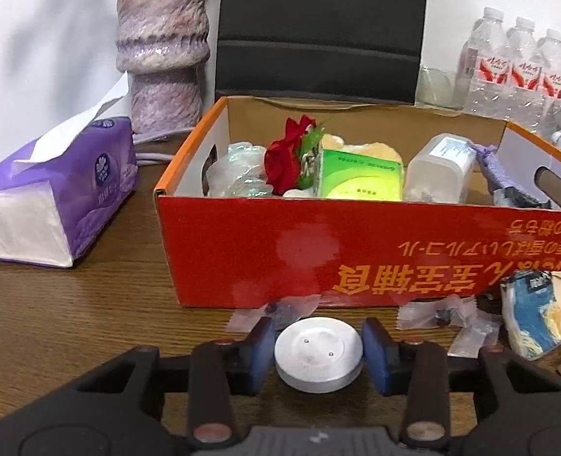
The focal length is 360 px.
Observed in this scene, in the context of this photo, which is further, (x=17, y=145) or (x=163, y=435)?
(x=17, y=145)

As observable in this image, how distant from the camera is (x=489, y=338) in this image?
165mm

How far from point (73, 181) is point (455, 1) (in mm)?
557

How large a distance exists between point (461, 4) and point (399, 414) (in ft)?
1.86

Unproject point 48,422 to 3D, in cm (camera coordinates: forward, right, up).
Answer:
(5.4, -4.7, -3.7)

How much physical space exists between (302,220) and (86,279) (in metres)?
0.15

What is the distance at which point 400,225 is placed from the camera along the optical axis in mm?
162

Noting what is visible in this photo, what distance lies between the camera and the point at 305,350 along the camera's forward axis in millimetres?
134

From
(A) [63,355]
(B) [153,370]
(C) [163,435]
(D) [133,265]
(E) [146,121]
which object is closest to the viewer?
(C) [163,435]

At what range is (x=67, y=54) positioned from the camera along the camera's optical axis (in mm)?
508

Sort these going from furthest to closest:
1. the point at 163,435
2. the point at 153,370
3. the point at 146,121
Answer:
the point at 146,121 > the point at 153,370 > the point at 163,435

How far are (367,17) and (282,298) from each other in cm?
35.6

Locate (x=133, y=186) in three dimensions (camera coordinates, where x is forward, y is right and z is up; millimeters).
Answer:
(317, -136, 38)

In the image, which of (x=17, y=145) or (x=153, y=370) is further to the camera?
(x=17, y=145)

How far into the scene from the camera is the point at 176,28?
39.0 cm

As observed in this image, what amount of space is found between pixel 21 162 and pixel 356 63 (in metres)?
0.37

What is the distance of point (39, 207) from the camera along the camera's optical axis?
197 millimetres

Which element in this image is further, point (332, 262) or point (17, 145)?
point (17, 145)

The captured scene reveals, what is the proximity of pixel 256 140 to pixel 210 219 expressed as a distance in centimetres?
22.2

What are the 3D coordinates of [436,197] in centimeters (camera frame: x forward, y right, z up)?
(24.1, 11.0, 2.2)

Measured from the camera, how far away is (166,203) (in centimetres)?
15.7

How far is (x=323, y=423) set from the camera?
0.14 m

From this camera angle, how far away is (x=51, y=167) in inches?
7.66
